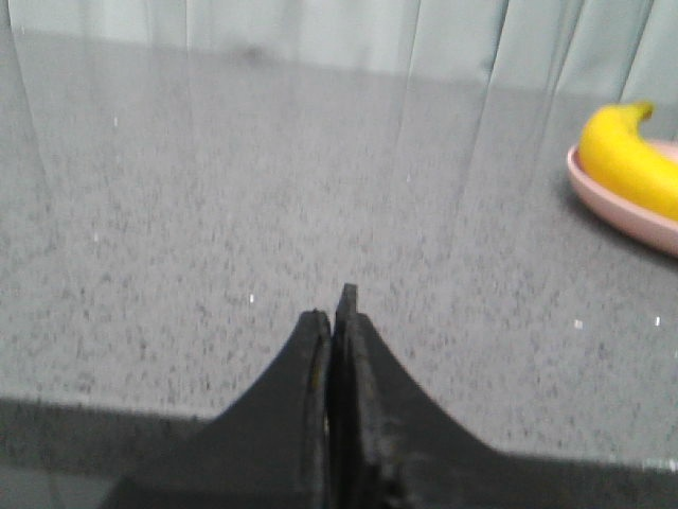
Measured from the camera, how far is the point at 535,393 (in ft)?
0.690

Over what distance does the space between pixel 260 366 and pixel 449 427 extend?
146 mm

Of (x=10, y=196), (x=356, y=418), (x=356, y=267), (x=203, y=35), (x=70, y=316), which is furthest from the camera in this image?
(x=203, y=35)

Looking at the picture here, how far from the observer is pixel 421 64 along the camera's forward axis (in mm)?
742

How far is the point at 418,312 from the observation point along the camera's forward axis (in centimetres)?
25.1

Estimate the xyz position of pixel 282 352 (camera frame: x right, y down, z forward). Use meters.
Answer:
(-0.011, 0.023, 0.098)

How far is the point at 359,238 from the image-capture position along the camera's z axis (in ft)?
1.025

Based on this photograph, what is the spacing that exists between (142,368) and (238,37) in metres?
0.632

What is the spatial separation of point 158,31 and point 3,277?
0.588 m

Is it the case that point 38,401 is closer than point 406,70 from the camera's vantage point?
Yes

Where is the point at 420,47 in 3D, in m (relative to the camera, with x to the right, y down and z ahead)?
(0.112, -0.257, 0.731)

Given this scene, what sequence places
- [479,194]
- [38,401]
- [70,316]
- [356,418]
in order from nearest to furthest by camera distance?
1. [356,418]
2. [38,401]
3. [70,316]
4. [479,194]

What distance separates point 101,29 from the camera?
29.08 inches

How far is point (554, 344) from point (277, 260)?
0.469 feet

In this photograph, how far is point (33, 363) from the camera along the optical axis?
0.652 ft

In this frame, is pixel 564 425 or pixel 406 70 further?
pixel 406 70

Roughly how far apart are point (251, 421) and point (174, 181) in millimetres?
308

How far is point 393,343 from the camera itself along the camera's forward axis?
22.9 centimetres

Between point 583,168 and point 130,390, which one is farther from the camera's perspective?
point 583,168

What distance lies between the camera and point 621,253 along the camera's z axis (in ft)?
1.074

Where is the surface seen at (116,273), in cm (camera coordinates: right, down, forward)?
(-11.0, 2.1, 25.6)

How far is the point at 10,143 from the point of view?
38.5 cm

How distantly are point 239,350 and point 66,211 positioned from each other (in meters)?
0.160
